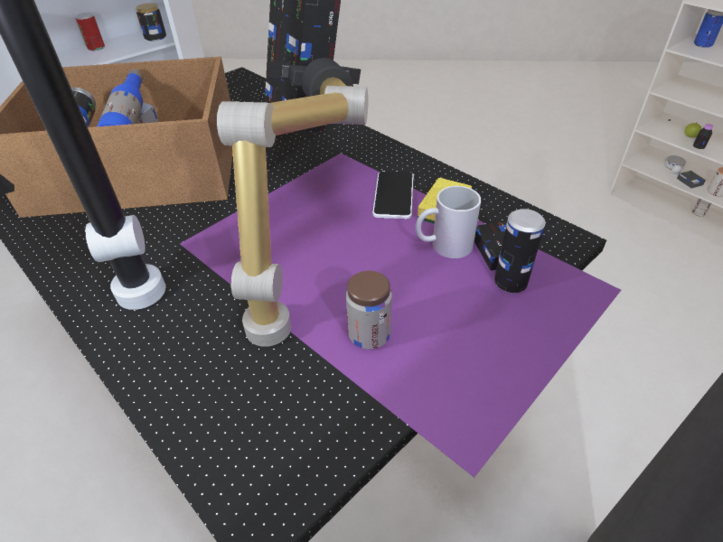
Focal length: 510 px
Query: Find the depth of the spot at 193,123.
(A) 90.1 centimeters
(B) 61.1 centimeters
Result: A
Query: Estimate depth: the mug @ 453,222.
(A) 82.5 centimeters
(B) 812.7 centimeters
(C) 176.9 centimeters
(D) 379.2 centimeters
Result: A
Query: What's the distance from my viewpoint to the spot at 164,199?
(A) 365.9 centimeters
(B) 100.1 centimeters
(C) 191.4 centimeters
Result: B
Query: Depth check: is the spot at 264,138 in front of the phone @ 393,195 from the camera's point of view?
(A) Yes
(B) No
Result: A
Query: The spot at 287,154: how much farther than the spot at 511,288?
(A) 33.3 centimeters
(B) 15.6 centimeters
(C) 71.2 centimeters
(D) 7.3 centimeters
Result: A
